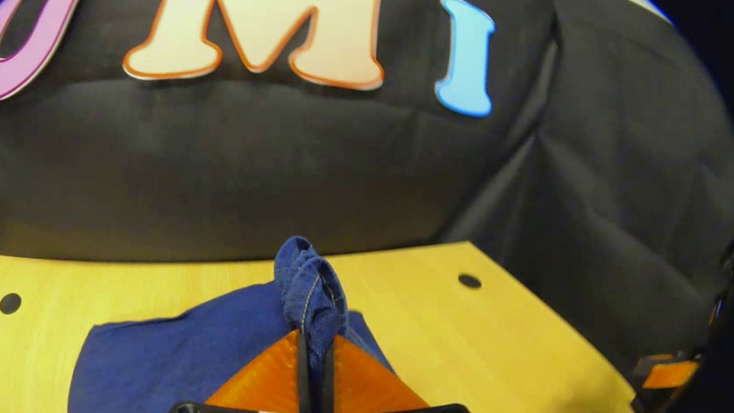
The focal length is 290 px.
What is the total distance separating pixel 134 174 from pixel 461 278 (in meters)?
0.61

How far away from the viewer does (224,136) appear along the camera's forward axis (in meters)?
0.33

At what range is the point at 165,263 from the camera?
402 millimetres

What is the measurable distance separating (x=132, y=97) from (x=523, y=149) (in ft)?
2.76

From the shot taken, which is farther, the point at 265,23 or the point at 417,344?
the point at 417,344

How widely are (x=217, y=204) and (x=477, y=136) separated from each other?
1.673ft

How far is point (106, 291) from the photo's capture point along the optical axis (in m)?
0.29

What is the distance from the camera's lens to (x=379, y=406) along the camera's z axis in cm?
7.2

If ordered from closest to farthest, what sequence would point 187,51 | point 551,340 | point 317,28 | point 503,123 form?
point 187,51
point 317,28
point 551,340
point 503,123

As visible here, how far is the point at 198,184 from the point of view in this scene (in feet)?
1.14

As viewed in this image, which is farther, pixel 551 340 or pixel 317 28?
pixel 551 340

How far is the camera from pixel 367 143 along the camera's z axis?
441mm

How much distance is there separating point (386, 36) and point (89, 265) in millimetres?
667

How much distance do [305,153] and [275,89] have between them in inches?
4.58

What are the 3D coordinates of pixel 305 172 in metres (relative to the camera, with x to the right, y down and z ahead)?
(-0.091, -0.059, 0.418)

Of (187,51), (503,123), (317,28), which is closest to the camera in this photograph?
(187,51)

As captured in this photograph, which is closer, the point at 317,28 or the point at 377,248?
the point at 317,28

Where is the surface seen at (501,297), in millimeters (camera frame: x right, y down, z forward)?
(275, 198, 497)

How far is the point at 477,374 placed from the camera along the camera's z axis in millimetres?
313

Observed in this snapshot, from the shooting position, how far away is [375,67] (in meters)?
0.38

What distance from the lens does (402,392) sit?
0.08 m

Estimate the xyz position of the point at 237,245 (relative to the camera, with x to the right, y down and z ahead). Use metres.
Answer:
(-0.215, 0.073, 0.436)

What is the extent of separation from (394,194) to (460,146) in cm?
17.8
